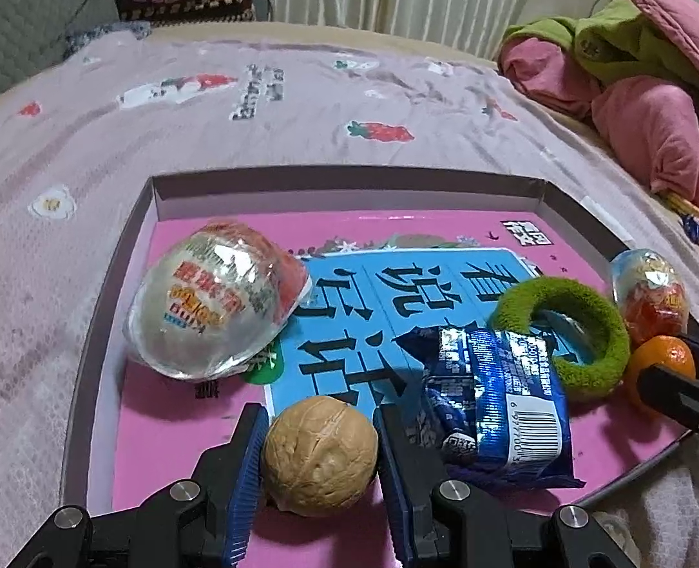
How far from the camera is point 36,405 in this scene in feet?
0.407

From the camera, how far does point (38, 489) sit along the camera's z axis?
0.095 meters

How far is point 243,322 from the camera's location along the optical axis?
12.9 cm

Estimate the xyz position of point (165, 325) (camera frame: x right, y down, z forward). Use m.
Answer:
(-0.059, 0.013, 0.117)

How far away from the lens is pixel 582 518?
6.2 cm

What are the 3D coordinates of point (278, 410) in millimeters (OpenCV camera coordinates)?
(-26, 47, 141)

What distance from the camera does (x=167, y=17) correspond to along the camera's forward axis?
52.63 inches

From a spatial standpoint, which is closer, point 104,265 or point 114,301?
point 114,301

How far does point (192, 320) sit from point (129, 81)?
527 millimetres

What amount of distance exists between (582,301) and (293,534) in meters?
0.175

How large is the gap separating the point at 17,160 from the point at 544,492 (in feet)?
1.473

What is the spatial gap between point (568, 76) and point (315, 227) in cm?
88.4

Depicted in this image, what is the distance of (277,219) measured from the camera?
0.244 metres

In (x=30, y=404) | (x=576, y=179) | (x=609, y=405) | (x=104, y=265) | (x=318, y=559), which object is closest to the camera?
(x=318, y=559)

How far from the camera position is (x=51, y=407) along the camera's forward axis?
12.5cm

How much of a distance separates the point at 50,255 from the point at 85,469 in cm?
15.6

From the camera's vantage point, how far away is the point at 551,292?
0.189m

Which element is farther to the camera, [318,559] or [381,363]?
[381,363]

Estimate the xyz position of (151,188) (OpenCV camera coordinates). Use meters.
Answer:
(-0.120, -0.061, 0.219)

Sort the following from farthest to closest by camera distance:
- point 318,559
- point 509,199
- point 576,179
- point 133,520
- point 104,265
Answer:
1. point 576,179
2. point 509,199
3. point 104,265
4. point 318,559
5. point 133,520

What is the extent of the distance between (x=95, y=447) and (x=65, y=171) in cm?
25.5

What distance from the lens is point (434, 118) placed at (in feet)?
1.581
